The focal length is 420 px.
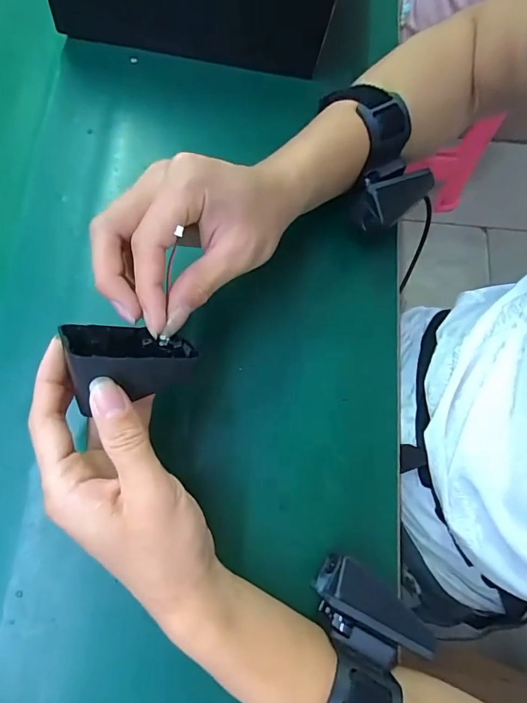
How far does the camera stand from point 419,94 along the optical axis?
1.086 ft

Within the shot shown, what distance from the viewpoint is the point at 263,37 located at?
0.412 metres

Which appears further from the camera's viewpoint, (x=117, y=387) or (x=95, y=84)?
(x=95, y=84)

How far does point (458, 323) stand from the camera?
0.428m

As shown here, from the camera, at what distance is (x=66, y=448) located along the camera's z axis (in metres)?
0.194

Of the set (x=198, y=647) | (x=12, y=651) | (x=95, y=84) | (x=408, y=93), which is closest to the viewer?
(x=198, y=647)

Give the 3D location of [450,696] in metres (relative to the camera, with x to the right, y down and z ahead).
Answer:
(0.095, 0.185, 0.226)

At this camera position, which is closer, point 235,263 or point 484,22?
point 235,263

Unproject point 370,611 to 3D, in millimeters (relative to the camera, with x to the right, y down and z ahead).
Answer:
(56, 146, 233)

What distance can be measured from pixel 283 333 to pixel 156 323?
136mm

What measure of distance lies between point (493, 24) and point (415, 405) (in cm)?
28.2

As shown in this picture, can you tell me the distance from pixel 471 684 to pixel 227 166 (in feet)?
2.878

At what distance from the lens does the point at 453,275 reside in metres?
1.338

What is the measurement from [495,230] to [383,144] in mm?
1138

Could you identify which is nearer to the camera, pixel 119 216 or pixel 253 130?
pixel 119 216

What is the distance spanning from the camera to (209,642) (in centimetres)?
18.9

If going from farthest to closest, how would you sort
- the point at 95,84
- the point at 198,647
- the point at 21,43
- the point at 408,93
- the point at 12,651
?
the point at 21,43 > the point at 95,84 > the point at 408,93 > the point at 12,651 > the point at 198,647

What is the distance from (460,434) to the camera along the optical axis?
1.148ft

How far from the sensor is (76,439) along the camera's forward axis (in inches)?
8.71

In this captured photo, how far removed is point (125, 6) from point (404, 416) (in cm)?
43.6

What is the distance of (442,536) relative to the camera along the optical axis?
0.377 metres

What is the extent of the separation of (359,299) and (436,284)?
1081 mm

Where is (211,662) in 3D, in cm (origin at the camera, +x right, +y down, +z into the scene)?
(-2.7, 15.0, 18.9)
